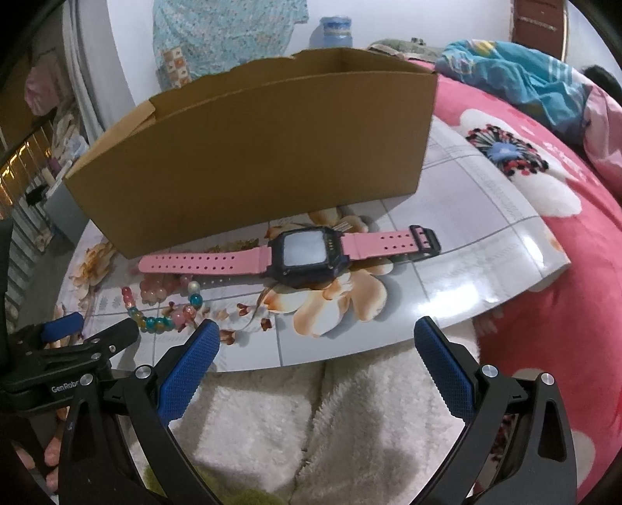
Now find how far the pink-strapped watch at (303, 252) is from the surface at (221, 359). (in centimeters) 9.9
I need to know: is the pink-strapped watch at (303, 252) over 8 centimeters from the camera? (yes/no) Yes.
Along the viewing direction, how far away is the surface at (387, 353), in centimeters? 14.6
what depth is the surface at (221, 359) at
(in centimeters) 14.6
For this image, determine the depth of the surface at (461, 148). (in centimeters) 24.1
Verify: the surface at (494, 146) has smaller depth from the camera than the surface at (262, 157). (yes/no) No.
